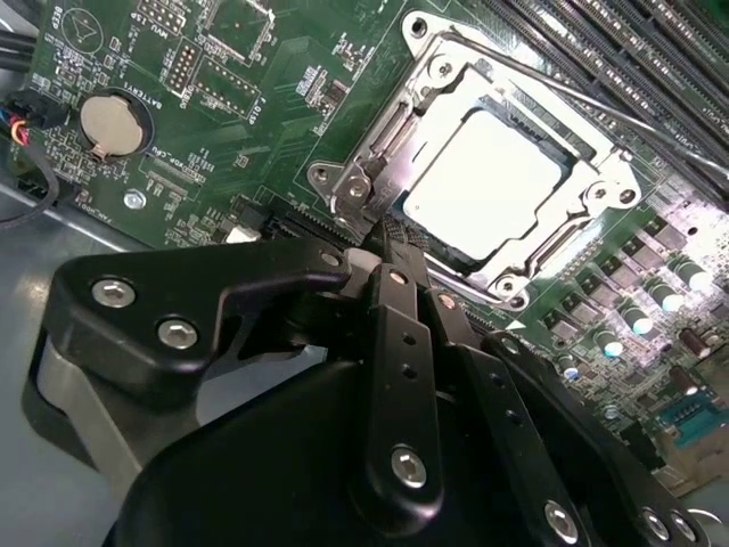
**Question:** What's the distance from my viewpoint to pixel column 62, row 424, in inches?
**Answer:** 3.0

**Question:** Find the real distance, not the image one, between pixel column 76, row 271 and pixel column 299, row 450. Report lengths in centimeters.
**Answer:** 4.4

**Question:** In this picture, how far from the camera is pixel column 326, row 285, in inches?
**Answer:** 4.1

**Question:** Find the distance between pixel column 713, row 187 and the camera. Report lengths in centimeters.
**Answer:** 15.4

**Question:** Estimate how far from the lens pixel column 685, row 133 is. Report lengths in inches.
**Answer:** 5.8

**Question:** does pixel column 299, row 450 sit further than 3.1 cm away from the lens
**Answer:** Yes

